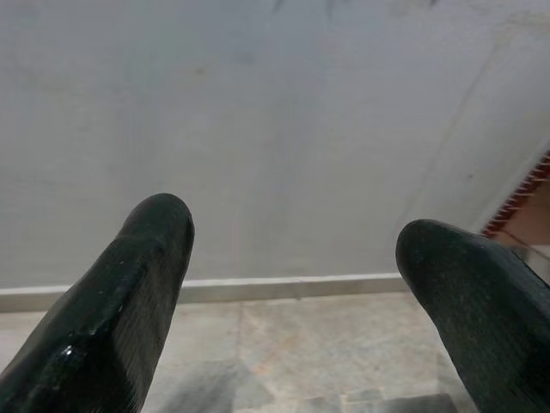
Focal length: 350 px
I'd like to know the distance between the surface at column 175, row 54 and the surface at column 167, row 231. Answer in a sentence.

The Euclidean distance from the surface at column 175, row 54 to the surface at column 167, row 231 measures 50.8 centimetres.

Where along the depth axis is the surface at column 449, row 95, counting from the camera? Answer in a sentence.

The range from the camera to the surface at column 449, row 95 is 67.2 centimetres.

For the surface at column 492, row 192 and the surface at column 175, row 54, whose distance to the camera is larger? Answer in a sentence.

Measured from the camera, the farther of the surface at column 492, row 192 and the surface at column 175, row 54 is the surface at column 492, row 192.

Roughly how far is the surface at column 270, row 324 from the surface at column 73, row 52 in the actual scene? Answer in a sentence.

The estimated distance from the surface at column 73, row 52 to the surface at column 270, row 324 is 73.6 centimetres.

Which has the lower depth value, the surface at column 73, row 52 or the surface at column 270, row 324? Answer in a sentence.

For the surface at column 73, row 52 versus the surface at column 270, row 324, closer to the camera is the surface at column 73, row 52.

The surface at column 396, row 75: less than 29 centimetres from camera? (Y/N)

N.

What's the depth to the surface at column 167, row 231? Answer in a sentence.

The camera sees the surface at column 167, row 231 at a depth of 8.1 centimetres.

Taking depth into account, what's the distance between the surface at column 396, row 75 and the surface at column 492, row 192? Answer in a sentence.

The distance separating the surface at column 396, row 75 and the surface at column 492, row 192 is roughly 49.3 centimetres.

